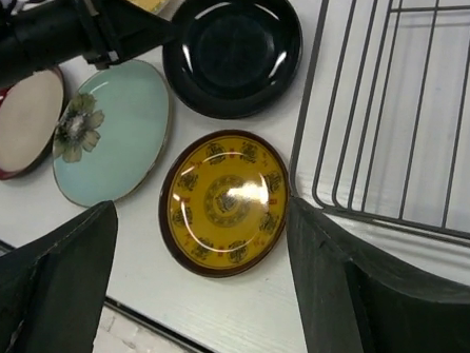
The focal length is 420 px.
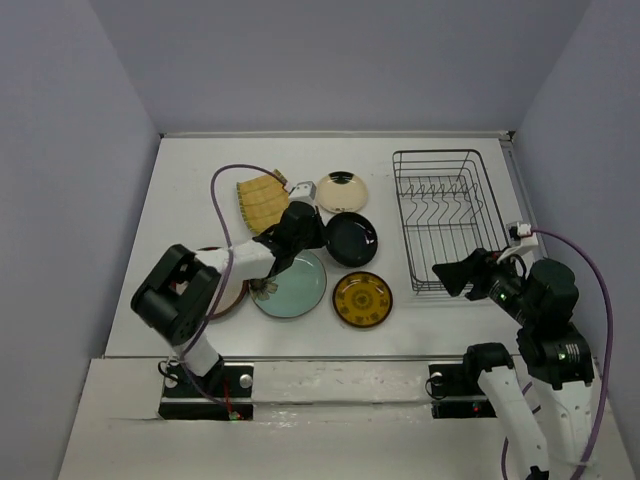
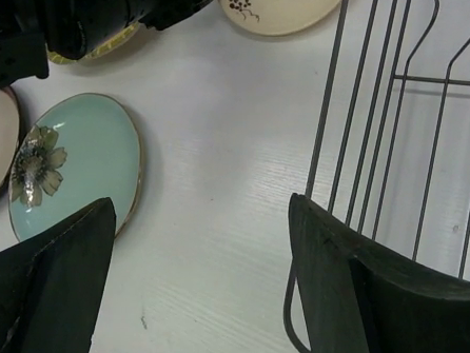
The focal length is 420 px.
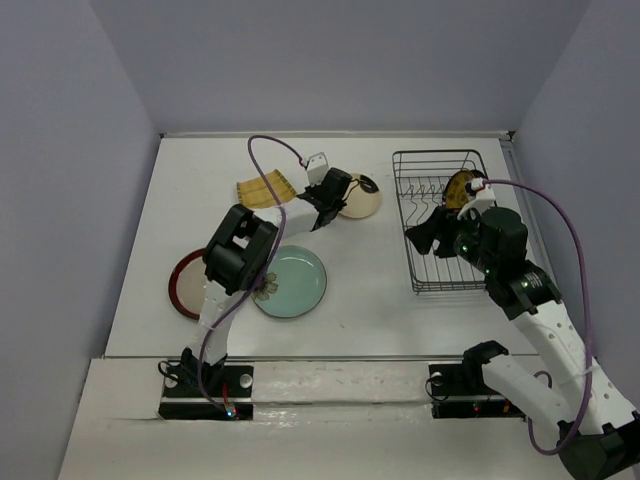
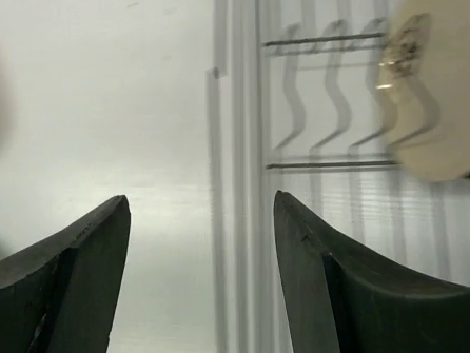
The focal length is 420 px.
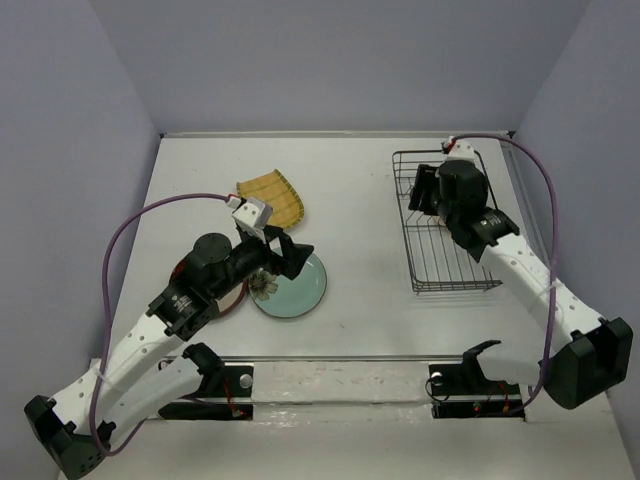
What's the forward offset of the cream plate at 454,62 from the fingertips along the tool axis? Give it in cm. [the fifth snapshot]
12.6 cm
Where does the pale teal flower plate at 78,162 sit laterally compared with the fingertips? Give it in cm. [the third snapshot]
left 15.6 cm
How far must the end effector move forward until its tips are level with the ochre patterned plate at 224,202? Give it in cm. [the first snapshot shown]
15.4 cm
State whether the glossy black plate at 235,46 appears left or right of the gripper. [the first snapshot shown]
right
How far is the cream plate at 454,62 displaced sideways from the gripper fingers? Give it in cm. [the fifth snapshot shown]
right 15.5 cm
